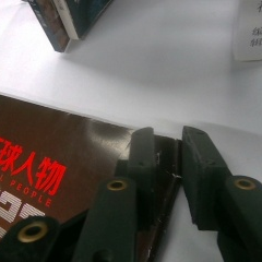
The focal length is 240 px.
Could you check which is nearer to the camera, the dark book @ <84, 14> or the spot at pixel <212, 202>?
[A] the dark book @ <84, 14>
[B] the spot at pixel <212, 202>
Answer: [B] the spot at pixel <212, 202>
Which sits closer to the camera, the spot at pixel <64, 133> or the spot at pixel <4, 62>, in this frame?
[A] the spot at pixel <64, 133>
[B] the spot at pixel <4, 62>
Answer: [A] the spot at pixel <64, 133>
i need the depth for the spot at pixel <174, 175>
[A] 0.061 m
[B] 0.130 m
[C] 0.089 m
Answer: [C] 0.089 m
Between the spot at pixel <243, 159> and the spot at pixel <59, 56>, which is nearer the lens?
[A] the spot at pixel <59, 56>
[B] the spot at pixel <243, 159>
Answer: [B] the spot at pixel <243, 159>
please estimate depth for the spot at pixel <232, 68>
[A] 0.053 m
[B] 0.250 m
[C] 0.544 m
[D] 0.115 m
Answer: [D] 0.115 m
